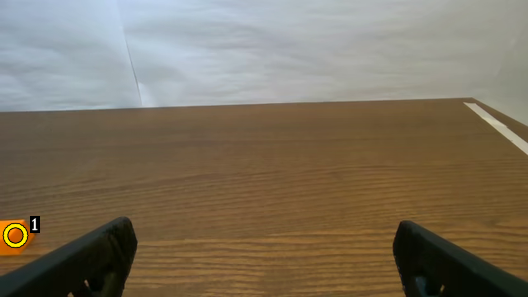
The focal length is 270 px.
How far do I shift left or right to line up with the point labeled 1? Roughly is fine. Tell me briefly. For the point labeled 1: 274mm left.
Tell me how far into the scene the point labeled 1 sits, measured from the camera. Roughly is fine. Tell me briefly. 285mm or so.
